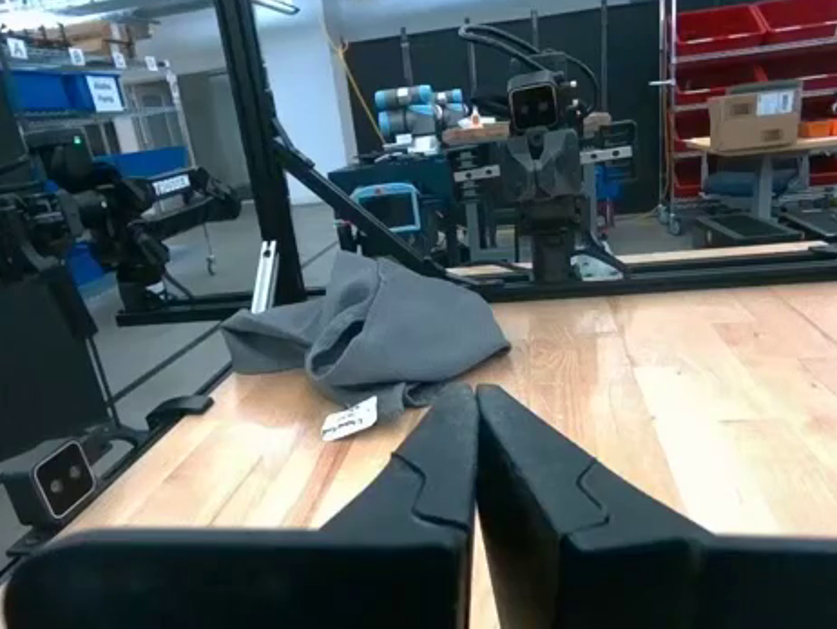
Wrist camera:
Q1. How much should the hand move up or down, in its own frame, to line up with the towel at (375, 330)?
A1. 0.151 meters down.

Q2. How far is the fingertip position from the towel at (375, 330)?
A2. Approximately 0.422 meters.

